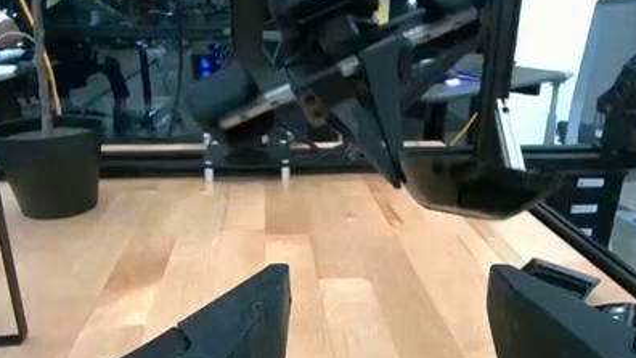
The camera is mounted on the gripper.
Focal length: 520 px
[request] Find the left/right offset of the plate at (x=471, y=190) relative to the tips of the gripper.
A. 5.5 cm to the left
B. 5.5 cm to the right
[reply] B.
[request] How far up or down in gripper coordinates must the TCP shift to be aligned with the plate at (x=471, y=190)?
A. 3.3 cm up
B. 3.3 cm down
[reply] B.
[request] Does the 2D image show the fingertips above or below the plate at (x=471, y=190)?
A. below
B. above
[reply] A.
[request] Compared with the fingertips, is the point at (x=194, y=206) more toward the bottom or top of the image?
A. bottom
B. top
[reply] B.
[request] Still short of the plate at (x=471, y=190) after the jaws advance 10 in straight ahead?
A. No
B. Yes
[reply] A.
